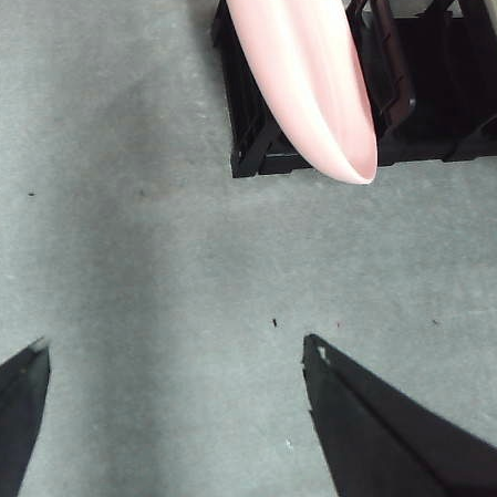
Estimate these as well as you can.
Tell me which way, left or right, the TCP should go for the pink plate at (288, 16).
right
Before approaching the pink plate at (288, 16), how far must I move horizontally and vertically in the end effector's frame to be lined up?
right 49mm, up 83mm
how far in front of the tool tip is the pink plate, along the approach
144mm
